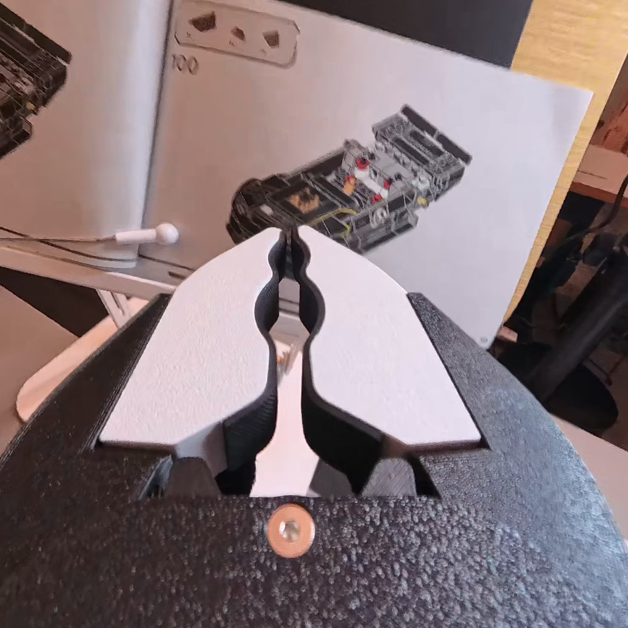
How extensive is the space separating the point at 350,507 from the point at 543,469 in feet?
0.104

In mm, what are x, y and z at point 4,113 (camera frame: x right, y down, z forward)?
(-132, -86, 147)

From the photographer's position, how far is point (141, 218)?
0.177m

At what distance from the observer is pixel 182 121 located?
159mm

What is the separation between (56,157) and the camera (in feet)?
0.508

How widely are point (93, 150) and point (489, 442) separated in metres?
0.174

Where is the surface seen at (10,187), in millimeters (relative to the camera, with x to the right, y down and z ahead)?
(-138, -58, 163)

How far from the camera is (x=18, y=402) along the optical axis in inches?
11.40

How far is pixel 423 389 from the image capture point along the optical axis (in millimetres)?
76

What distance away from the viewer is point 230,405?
7.2 centimetres

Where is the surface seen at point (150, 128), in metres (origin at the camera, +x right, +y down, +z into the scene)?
(-0.073, -0.083, 0.159)

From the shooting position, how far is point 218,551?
52mm

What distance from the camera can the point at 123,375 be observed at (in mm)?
76

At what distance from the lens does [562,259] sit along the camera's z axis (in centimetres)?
166.8
